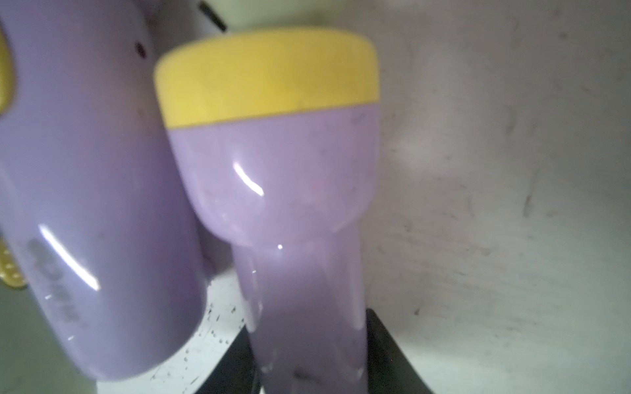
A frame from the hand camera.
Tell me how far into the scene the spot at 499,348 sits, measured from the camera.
The depth is 10.4 cm.
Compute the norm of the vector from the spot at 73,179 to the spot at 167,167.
Estimated: 1.6 cm.
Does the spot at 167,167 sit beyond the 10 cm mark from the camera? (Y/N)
N.
